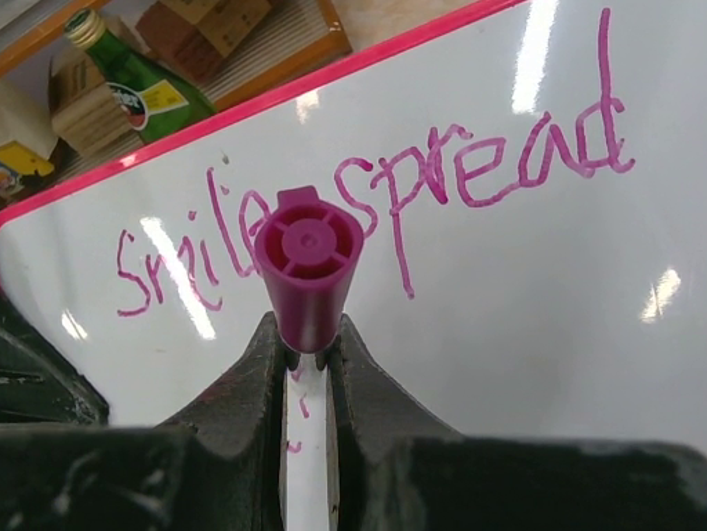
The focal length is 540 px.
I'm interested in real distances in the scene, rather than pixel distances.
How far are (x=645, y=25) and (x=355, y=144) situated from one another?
9.7cm

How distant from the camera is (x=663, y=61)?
6.52 inches

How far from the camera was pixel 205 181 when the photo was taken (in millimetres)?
214

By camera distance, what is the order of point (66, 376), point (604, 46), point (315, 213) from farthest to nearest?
point (66, 376)
point (604, 46)
point (315, 213)

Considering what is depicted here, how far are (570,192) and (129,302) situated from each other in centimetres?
18.4

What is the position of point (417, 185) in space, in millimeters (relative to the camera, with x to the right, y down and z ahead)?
(23, -28, 192)

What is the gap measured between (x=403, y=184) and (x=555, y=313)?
2.69 inches

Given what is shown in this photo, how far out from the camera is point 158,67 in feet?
1.386

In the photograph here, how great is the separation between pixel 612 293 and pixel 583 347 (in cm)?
2.1

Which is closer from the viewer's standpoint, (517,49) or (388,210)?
(517,49)

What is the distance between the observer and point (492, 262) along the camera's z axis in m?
0.190

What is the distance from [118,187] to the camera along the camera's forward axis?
22.5 centimetres

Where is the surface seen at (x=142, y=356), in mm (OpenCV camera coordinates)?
(-94, 41, 239)

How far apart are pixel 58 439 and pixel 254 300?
0.602 ft

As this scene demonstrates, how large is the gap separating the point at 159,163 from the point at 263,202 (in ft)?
0.159

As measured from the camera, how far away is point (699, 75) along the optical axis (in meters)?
0.164

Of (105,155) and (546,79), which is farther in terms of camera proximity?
(105,155)

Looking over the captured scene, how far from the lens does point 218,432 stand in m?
0.076

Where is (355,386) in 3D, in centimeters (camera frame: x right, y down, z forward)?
(0.0, 2.1, 9.6)

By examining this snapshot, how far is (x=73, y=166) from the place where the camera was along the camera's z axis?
0.615m

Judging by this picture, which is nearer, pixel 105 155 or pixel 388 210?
pixel 388 210

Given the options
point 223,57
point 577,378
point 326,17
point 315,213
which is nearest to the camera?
point 315,213

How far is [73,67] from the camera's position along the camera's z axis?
1.948ft
